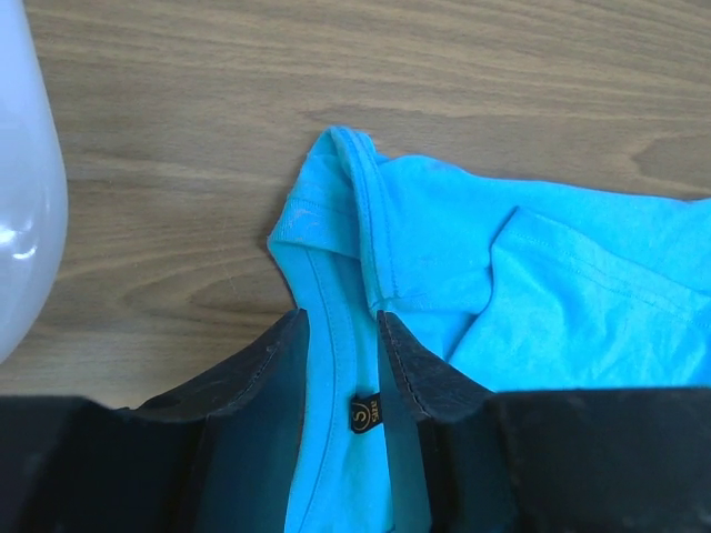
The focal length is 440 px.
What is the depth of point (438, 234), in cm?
19.0
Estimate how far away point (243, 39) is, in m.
0.170
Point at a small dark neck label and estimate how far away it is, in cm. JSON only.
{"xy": [367, 415], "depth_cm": 18.8}
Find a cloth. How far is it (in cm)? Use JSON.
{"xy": [537, 283], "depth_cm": 21.0}
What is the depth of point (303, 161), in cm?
18.1
